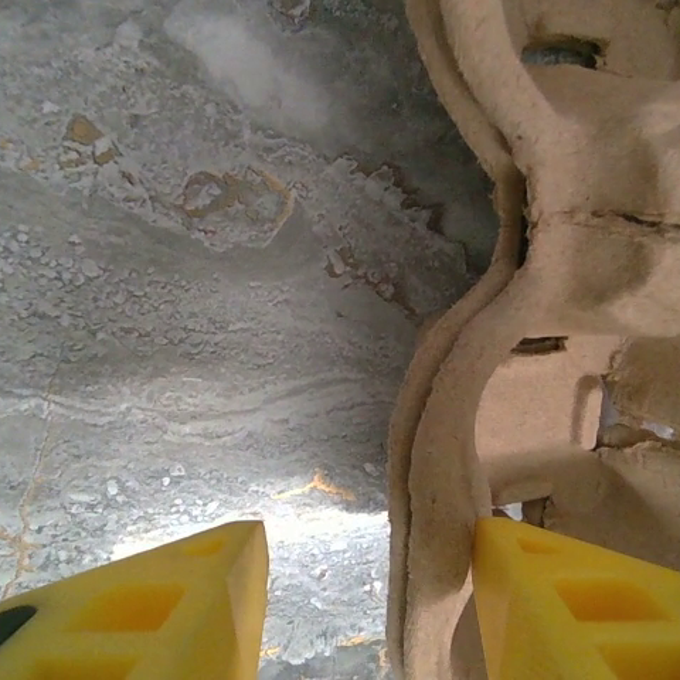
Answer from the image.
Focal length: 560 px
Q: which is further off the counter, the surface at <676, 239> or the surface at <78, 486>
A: The surface at <676, 239>.
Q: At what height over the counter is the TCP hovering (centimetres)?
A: 4.3 centimetres.
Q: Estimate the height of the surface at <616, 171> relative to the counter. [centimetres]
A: 4.6 centimetres.
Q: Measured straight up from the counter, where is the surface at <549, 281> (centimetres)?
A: 4.1 centimetres.
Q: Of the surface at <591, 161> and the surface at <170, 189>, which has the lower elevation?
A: The surface at <170, 189>.
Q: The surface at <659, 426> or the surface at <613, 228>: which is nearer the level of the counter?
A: The surface at <659, 426>.
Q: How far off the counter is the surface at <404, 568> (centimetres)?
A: 4.4 centimetres.
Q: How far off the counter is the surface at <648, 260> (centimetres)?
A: 5.0 centimetres.
